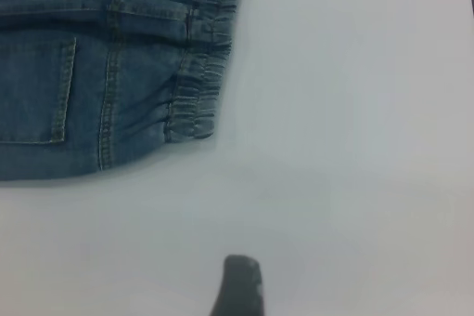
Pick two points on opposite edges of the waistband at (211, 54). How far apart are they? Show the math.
Actual size ≈ 3.6 cm
Edge pixels: (187, 50), (227, 58)
Apparent size = √((227 − 187)² + (58 − 50)²) = 41 px
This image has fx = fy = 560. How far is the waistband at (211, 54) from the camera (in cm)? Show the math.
Depth = focal length × actual size / apparent size = 560 × 3.6 / 41 = 49.2 cm
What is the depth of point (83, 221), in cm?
43.1
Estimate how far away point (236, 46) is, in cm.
52.2
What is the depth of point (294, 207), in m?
0.434
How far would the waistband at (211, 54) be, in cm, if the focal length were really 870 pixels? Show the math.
Depth = focal length × actual size / apparent size = 870 × 3.6 / 41 = 76.4 cm
